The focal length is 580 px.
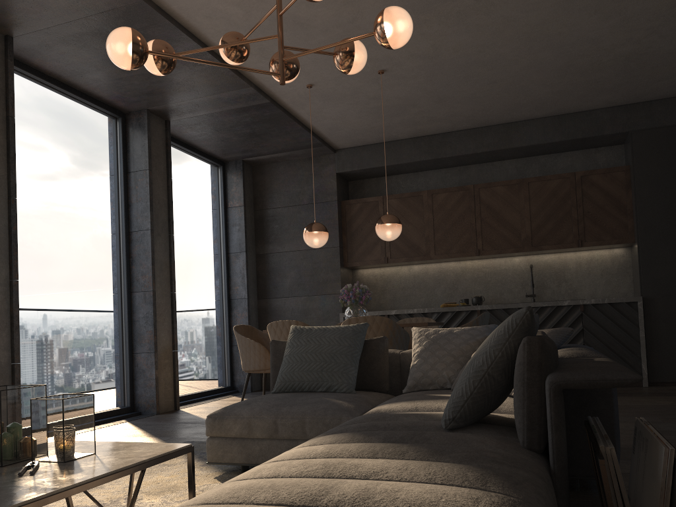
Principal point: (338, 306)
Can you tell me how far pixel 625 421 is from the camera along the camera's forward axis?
414 cm

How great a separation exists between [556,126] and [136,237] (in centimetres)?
473

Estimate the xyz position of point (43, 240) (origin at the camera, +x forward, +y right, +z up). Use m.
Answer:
(4.84, -2.45, 0.55)

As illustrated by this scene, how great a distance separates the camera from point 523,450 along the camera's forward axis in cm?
175

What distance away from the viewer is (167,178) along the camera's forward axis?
19.8 feet

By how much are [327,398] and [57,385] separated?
2928 millimetres

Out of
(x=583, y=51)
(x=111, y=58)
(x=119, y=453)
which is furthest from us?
(x=583, y=51)

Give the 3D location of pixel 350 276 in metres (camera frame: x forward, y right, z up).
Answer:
(7.77, 0.16, 0.41)

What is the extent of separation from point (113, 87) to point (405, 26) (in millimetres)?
3475

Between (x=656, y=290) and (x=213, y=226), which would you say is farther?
(x=213, y=226)

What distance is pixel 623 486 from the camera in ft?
5.49

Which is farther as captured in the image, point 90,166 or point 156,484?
point 90,166

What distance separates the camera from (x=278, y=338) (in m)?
4.64

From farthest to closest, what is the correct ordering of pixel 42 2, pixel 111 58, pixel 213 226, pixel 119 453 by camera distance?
1. pixel 213 226
2. pixel 42 2
3. pixel 111 58
4. pixel 119 453

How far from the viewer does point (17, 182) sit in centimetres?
463

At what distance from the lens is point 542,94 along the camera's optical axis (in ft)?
19.6

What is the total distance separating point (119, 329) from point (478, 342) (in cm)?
373

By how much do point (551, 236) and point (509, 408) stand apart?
4.63 m

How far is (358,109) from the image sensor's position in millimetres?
6145

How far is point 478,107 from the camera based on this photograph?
6.24 meters

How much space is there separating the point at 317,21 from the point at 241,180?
3.40m

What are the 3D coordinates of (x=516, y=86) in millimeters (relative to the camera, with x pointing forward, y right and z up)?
(5728, 1754, 2169)

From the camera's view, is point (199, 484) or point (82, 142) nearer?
point (199, 484)
